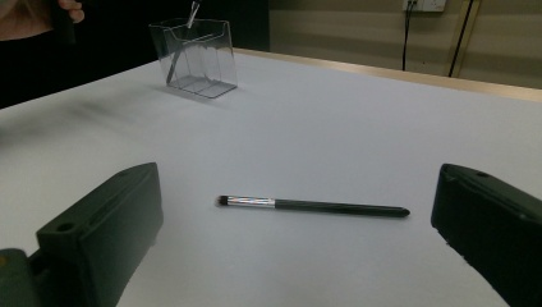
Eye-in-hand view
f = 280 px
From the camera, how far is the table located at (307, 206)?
Roughly 22.5 cm.
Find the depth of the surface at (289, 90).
Roughly 43.0 cm.
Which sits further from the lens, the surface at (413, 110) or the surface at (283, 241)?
The surface at (413, 110).
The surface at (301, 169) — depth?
Roughly 26.9 cm.
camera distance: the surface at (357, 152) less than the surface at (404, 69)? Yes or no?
Yes.
